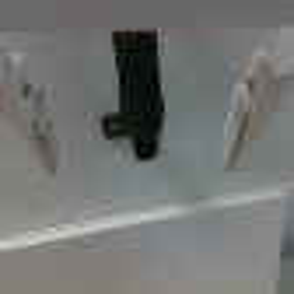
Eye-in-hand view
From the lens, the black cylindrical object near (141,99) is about 24.8 centimetres away.
